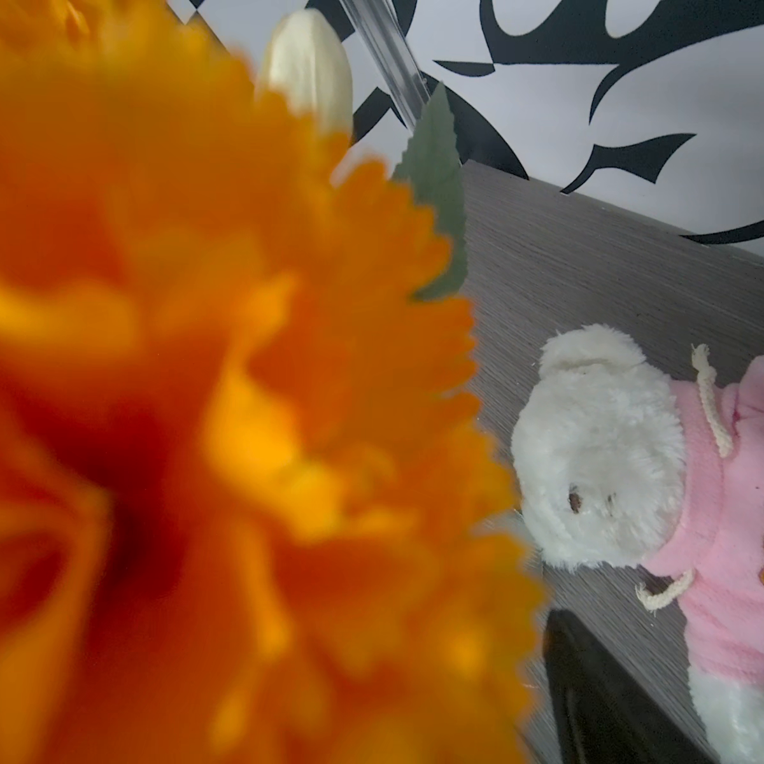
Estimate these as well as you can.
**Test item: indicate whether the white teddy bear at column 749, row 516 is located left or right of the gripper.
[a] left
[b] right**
b

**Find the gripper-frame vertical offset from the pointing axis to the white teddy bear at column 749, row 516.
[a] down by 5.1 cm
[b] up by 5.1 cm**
a

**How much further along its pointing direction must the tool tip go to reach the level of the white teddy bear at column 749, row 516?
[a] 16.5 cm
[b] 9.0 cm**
b

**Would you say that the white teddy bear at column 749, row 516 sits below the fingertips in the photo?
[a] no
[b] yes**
a

